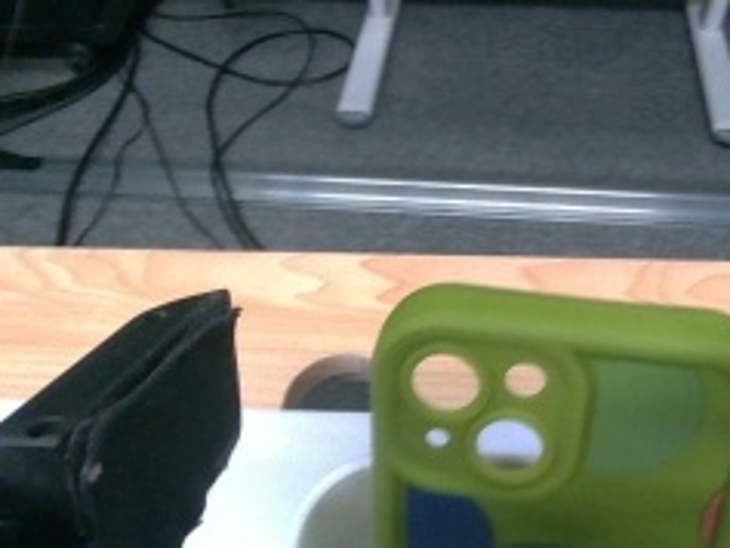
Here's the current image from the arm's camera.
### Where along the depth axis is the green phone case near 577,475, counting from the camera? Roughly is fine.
approximately 12 cm

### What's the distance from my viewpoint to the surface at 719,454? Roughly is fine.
approximately 11 cm

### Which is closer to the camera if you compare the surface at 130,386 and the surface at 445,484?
the surface at 130,386

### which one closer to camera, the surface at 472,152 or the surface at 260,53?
the surface at 472,152

